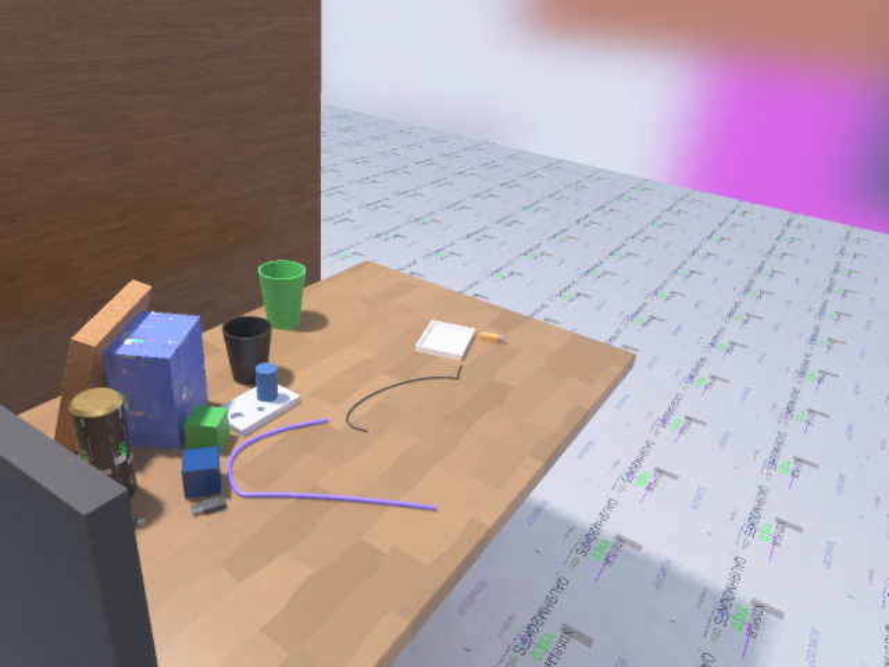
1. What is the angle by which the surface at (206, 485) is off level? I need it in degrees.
90°
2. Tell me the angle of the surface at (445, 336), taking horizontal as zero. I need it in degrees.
0°
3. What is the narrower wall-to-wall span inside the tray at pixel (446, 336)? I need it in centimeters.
7.5 cm
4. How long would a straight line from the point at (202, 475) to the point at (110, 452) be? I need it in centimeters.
10.3 cm
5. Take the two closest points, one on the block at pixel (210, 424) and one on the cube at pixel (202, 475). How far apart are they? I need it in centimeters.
3.8 cm
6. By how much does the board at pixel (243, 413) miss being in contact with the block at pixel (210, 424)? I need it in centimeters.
0.6 cm
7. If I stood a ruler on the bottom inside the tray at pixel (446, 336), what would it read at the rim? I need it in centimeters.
0.9 cm
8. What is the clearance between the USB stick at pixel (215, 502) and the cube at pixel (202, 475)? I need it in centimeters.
1.1 cm
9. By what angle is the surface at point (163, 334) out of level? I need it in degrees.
0°
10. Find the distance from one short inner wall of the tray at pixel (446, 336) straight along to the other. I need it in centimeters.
9.6 cm
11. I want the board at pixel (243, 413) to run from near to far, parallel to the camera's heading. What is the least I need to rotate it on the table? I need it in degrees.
31°
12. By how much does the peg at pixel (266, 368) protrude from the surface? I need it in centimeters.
4.8 cm
